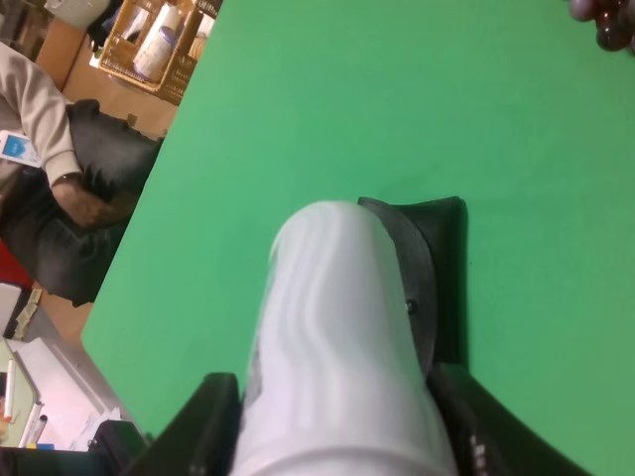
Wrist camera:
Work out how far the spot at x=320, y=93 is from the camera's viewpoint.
55.8 centimeters.
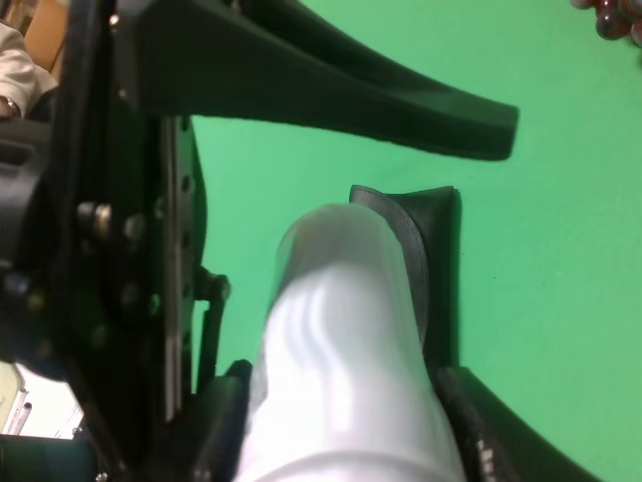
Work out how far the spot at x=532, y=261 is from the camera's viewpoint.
36.5 centimeters.
